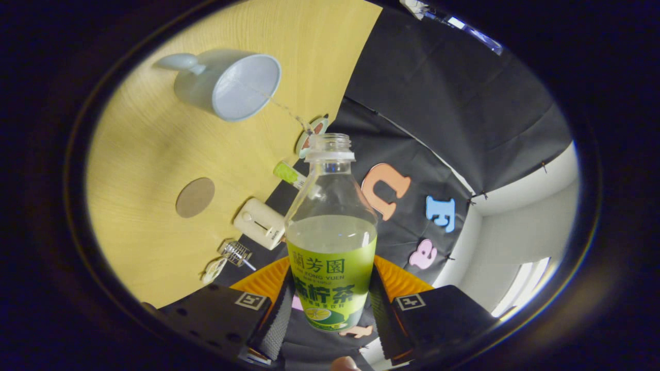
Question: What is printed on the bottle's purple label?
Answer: The label is green, with Chinese characters

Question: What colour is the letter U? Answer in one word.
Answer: Orange

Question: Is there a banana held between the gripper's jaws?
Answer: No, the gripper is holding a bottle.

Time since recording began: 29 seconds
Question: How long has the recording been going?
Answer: 29 seconds

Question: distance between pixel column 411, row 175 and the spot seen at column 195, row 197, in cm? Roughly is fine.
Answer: 106 centimetres

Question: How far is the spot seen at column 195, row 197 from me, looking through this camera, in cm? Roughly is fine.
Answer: 28 centimetres

